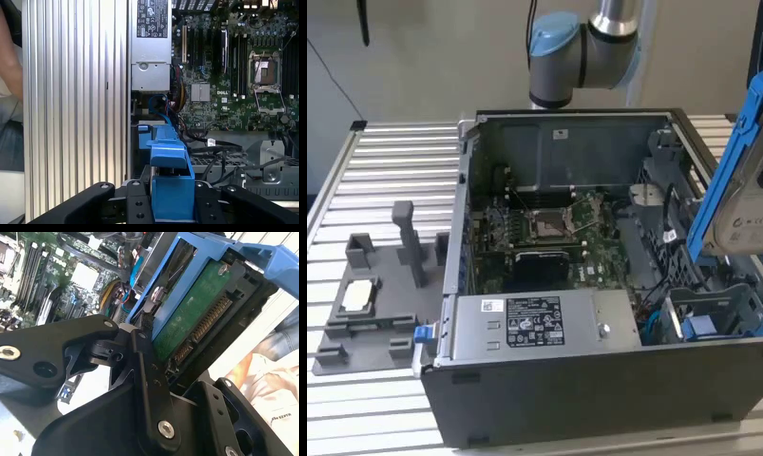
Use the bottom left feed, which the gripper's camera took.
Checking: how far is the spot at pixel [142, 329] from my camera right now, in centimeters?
It's about 13.3 cm away.
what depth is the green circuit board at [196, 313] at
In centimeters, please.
9.9 cm or so.
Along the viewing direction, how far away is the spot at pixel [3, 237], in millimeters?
Close to 368 mm.
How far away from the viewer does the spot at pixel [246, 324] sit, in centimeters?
About 8.9 cm from the camera.
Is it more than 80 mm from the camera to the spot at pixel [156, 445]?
no
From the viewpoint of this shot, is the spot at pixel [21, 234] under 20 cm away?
no
